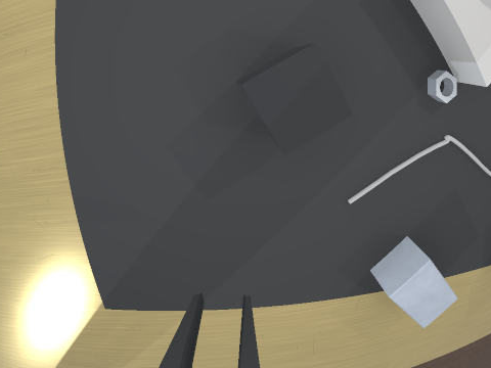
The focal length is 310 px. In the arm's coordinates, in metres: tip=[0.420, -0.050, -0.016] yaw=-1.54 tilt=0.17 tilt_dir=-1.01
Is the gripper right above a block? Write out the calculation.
Block: at (413, 282)
Where the gripper would land: (220, 229)
Offset right in the image ≈ 0.134 m
Offset up in the image ≈ -0.038 m
Image right, in the arm's axes = (cos(yaw), sin(yaw)) = (cos(-1.54), sin(-1.54)) = (0.031, -1.000)
Image up, in the arm's axes = (-sin(yaw), cos(yaw)) = (1.000, 0.031)
Move = offset right × image right + offset up × image up = 0.134 × (0.031, -1.000) + (-0.038) × (1.000, 0.031) = (-0.034, -0.135) m
New position = tip + move = (0.420, -0.050) + (-0.034, -0.135) = (0.386, -0.185) m
Distance to move = √((-0.034)² + (-0.135)²) = 0.139 m
Lined up (within 0.02 m)? 0.139 ≥ 0.02, so no
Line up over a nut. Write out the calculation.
Nut: at (447, 86)
Where the gripper would land: (220, 229)
Offset right in the image ≈ 0.156 m
Offset up in the image ≈ 0.098 m
Image right, in the arm's axes = (cos(yaw), sin(yaw)) = (cos(-1.54), sin(-1.54)) = (0.031, -1.000)
Image up, in the arm's axes = (-sin(yaw), cos(yaw)) = (1.000, 0.031)
Move = offset right × image right + offset up × image up = 0.156 × (0.031, -1.000) + 0.098 × (1.000, 0.031) = (0.103, -0.153) m
New position = tip + move = (0.420, -0.050) + (0.103, -0.153) = (0.523, -0.203) m
Distance to move = √(0.103² + (-0.153)²) = 0.184 m
Lined up before the move (within 0.02 m)? 0.184 ≥ 0.02, so no
